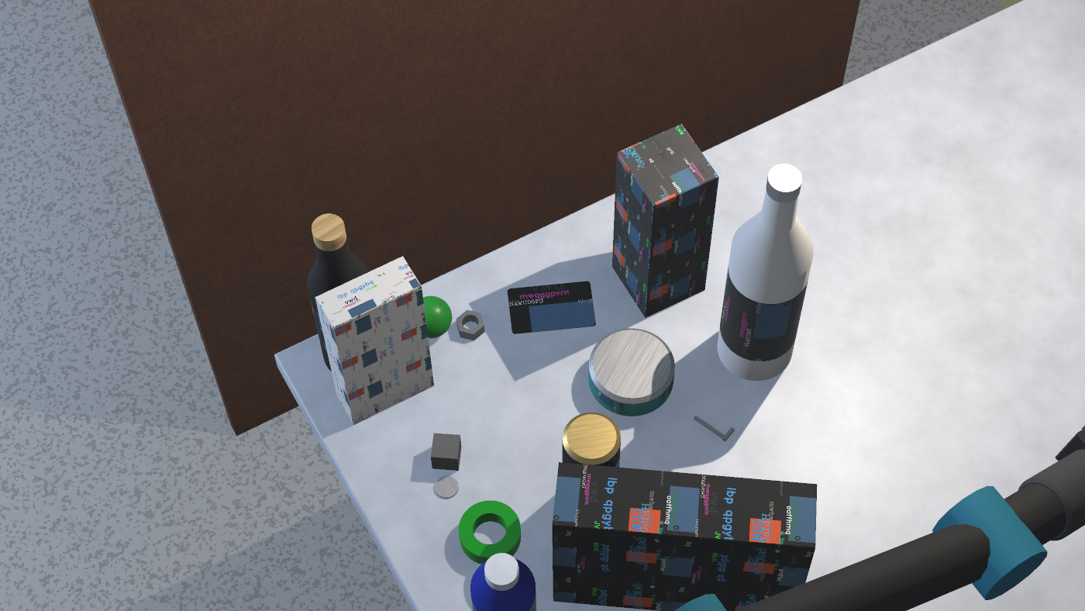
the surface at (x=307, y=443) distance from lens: 2.72m
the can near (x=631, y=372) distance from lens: 1.83m
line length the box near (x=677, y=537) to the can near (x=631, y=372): 0.27m
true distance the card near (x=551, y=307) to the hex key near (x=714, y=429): 0.21m
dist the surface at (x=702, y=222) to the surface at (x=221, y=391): 1.04m
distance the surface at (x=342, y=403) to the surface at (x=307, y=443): 0.89m
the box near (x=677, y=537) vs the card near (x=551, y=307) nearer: the box
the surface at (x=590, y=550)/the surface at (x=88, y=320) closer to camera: the surface at (x=590, y=550)
